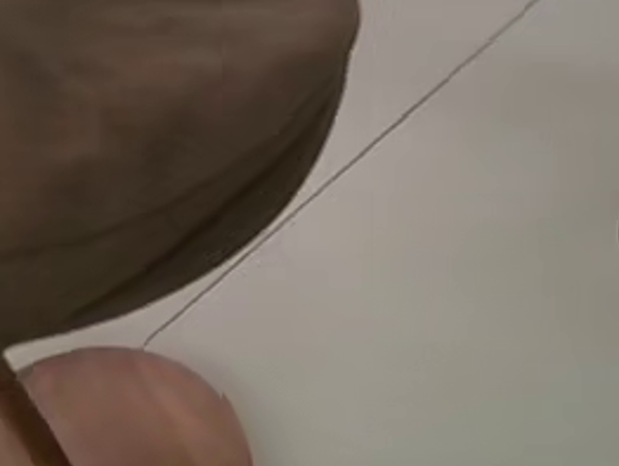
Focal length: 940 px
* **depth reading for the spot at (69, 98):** 17 centimetres
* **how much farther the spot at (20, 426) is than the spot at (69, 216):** 16 centimetres
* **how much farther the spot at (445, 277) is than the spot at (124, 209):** 25 centimetres
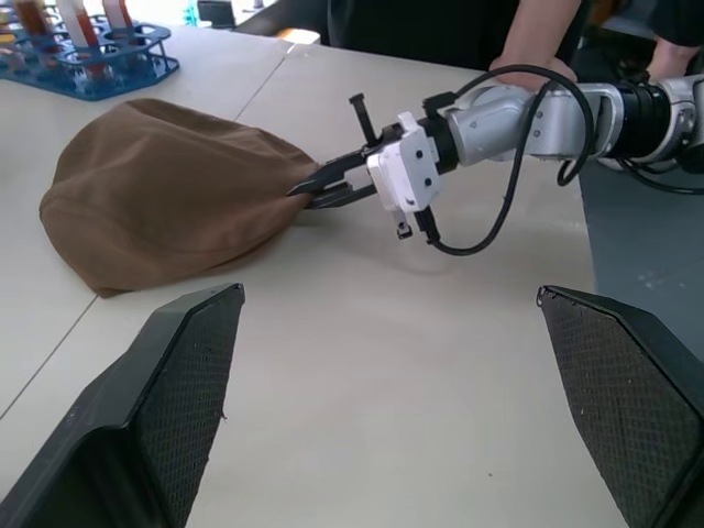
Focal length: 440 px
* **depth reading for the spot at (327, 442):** 25 centimetres
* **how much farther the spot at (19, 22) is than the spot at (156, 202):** 19 centimetres
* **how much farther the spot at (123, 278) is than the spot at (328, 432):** 6 centimetres
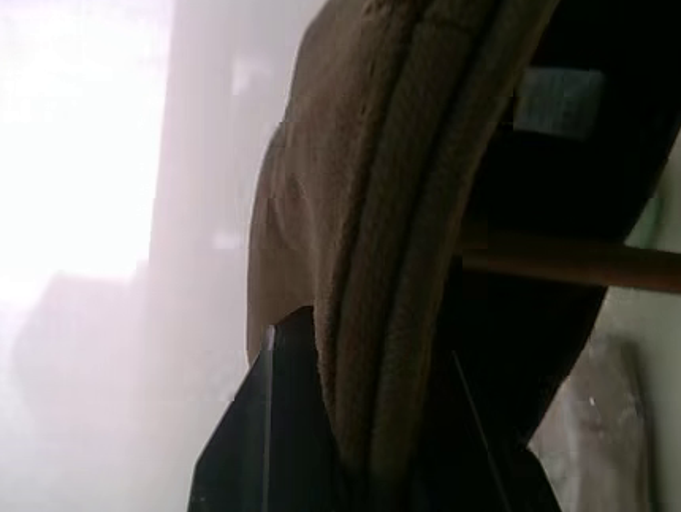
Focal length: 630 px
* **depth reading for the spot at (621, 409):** 43 centimetres
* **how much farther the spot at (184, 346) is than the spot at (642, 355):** 31 centimetres
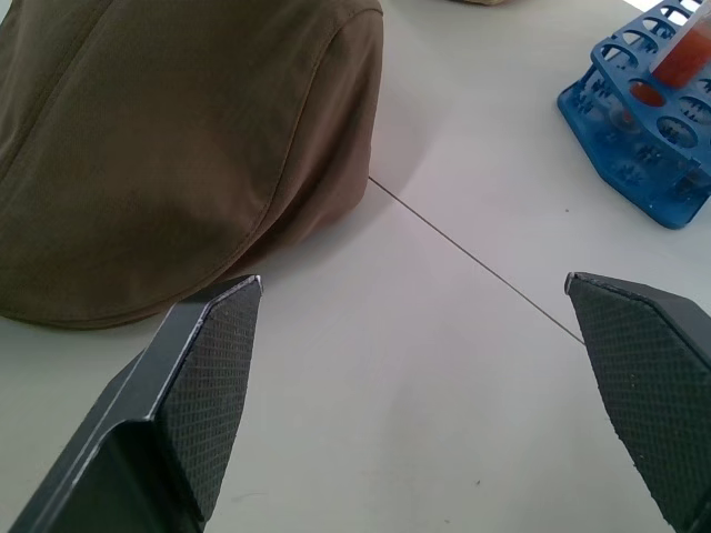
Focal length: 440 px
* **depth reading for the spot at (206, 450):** 7 centimetres
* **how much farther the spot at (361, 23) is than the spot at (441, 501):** 4 centimetres
